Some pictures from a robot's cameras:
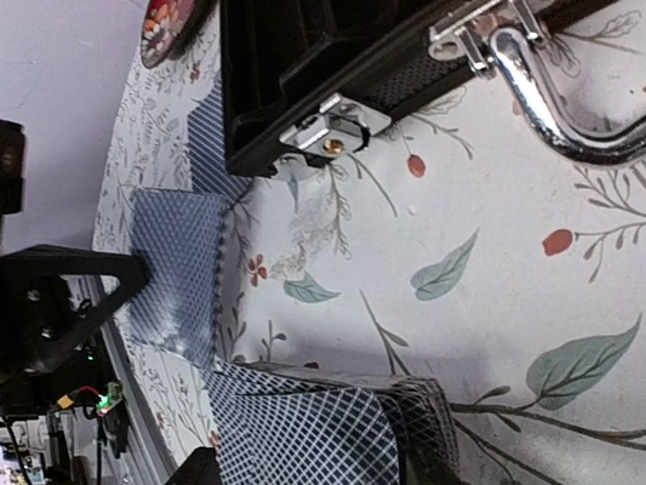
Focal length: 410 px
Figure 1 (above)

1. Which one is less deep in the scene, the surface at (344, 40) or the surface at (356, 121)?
The surface at (344, 40) is the nearer one.
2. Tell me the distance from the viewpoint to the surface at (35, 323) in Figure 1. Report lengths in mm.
175 millimetres.
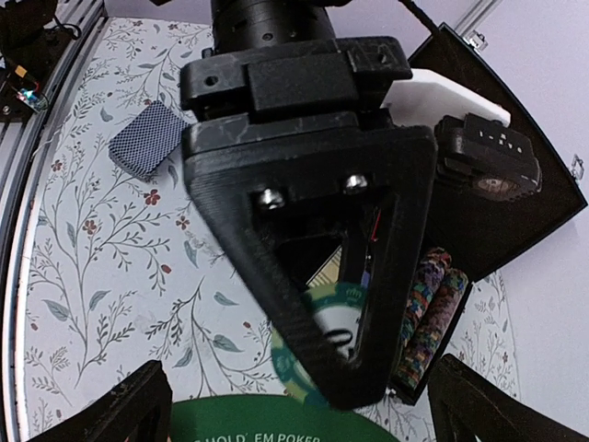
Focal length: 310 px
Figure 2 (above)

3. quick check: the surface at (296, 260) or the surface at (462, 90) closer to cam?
The surface at (462, 90) is in front.
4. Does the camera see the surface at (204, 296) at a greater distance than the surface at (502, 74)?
no
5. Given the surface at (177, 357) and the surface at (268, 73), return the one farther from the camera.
I'd go with the surface at (177, 357).
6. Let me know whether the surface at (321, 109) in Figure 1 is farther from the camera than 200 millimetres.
no
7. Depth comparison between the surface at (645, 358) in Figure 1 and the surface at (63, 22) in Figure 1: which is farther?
the surface at (63, 22) in Figure 1
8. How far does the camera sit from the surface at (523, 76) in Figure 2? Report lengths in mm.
That's 439 millimetres.
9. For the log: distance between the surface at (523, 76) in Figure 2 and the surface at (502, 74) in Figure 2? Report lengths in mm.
approx 51 millimetres
